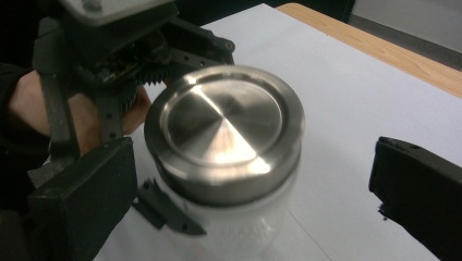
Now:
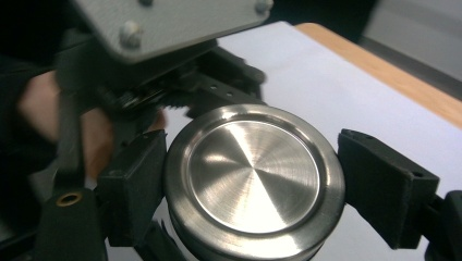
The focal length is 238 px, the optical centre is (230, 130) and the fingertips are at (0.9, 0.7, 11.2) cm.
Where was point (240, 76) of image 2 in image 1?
[210, 47]
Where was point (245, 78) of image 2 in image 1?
[216, 49]
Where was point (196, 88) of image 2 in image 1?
[169, 61]
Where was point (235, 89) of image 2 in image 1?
[208, 60]
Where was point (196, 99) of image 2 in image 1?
[171, 72]
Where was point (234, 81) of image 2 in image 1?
[207, 52]
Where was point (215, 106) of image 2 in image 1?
[187, 72]
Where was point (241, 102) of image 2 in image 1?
[210, 66]
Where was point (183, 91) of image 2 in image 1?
[157, 65]
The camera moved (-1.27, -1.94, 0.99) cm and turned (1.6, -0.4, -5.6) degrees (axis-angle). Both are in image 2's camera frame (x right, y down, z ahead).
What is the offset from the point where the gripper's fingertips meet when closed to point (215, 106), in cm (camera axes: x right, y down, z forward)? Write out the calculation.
Match in image 1: (187, 72)
Lens distortion: small
Without the rotation = (187, 72) rotated by (-1.6, 0.4, 5.6) degrees = (194, 75)
Disparity in y = 75 − 106 = -31 px
Pixels from centre = 75 − 130 = -55 px
Depth = (focal length × move down − pixels from centre × move ahead) ÷ disparity = (238 × (-1.94) − (-55) × 0.99) ÷ (-31) = (-461.72 − (-54.45)) ÷ (-31) = -407.27 ÷ (-31) = 13.1 cm
Right of the camera = (x − centre x) × depth ÷ focal length = (215 − 230) × 13.1 ÷ 238 = -0.8 cm
Down from the camera = (y − centre y) × depth ÷ focal length = (106 − 130) × 13.1 ÷ 238 = -1.3 cm
From the fingertips = (right, down, depth) − fingertips = (-0.8, -1.3, 13.1) − (0.9, 0.7, 11.2) = (-1.7, -2.0, 1.9) cm
Between the fingers? no
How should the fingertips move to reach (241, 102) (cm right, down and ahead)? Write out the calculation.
Match in image 1: (210, 66)
Lens distortion: small
Without the rotation = (210, 66) rotated by (-1.6, 0.4, 5.6) degrees = (218, 72)
Disparity in y = 72 − 102 = -30 px
Pixels from centre = 72 − 130 = -58 px
Depth = (focal length × move down − pixels from centre × move ahead) ÷ disparity = (238 × (-1.94) − (-58) × 0.99) ÷ (-30) = (-461.72 − (-57.42)) ÷ (-30) = -404.3 ÷ (-30) = 13.5 cm
Right of the camera = (x − centre x) × depth ÷ focal length = (241 − 230) × 13.5 ÷ 238 = 0.6 cm
Down from the camera = (y − centre y) × depth ÷ focal length = (102 − 130) × 13.5 ÷ 238 = -1.6 cm
From the fingertips = (right, down, depth) − fingertips = (0.6, -1.6, 13.5) − (0.9, 0.7, 11.2) = (-0.3, -2.3, 2.3) cm
Between the fingers? no
